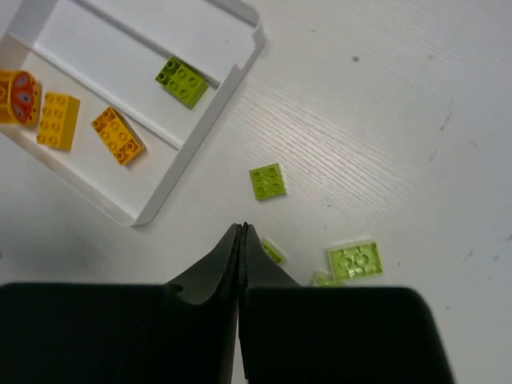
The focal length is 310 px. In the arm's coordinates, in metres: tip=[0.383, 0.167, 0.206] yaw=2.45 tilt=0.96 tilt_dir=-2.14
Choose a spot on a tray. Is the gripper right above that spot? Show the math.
Tray: at (98, 51)
Where the gripper would land: (281, 223)
Gap right in the picture ≈ -0.222 m
Gap up in the picture ≈ 0.206 m
Picture right, in the arm's axes = (cos(yaw), sin(yaw)) = (cos(2.45), sin(2.45)) = (-0.770, 0.638)
Picture up, in the arm's axes = (-sin(yaw), cos(yaw)) = (-0.638, -0.770)
Move = gap right × picture right + gap up × picture up = -0.222 × (-0.770, 0.638) + 0.206 × (-0.638, -0.770) = (0.040, -0.300) m
Goal = tip + move = (0.383, 0.167) + (0.040, -0.300) = (0.423, -0.133) m
Length of the move = √(0.040² + (-0.300)²) = 0.303 m
Lined up (within 0.02 m)? 0.303 ≥ 0.02, so no
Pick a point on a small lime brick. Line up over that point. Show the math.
Small lime brick: at (267, 180)
Where the gripper would land: (281, 223)
Gap right in the picture ≈ -0.013 m
Gap up in the picture ≈ 0.044 m
Picture right, in the arm's axes = (cos(yaw), sin(yaw)) = (cos(2.45), sin(2.45)) = (-0.770, 0.638)
Picture up, in the arm's axes = (-sin(yaw), cos(yaw)) = (-0.638, -0.770)
Move = gap right × picture right + gap up × picture up = -0.013 × (-0.770, 0.638) + 0.044 × (-0.638, -0.770) = (-0.018, -0.042) m
Goal = tip + move = (0.383, 0.167) + (-0.018, -0.042) = (0.365, 0.125) m
Length of the move = √((-0.018)² + (-0.042)²) = 0.046 m
Lined up before moving (within 0.02 m)? 0.046 ≥ 0.02, so no
